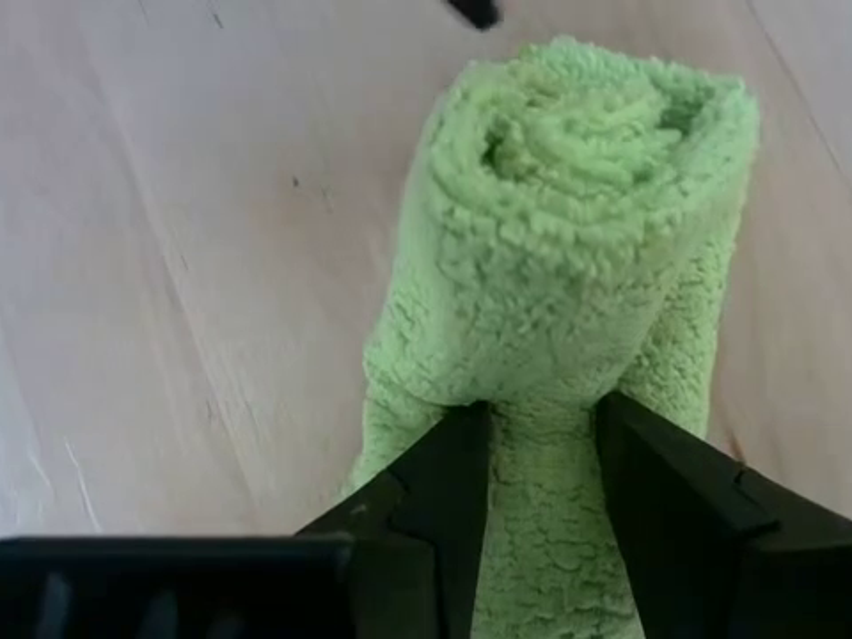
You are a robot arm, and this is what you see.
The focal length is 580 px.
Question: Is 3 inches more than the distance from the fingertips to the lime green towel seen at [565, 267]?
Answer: Yes.

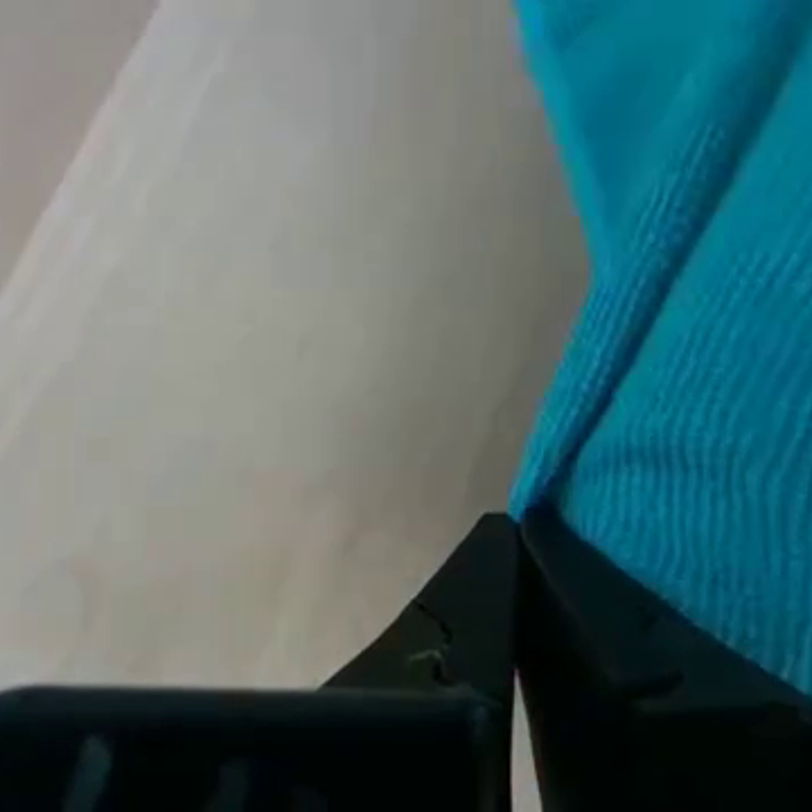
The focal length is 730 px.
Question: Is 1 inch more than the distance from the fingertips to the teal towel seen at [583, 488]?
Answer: Yes.

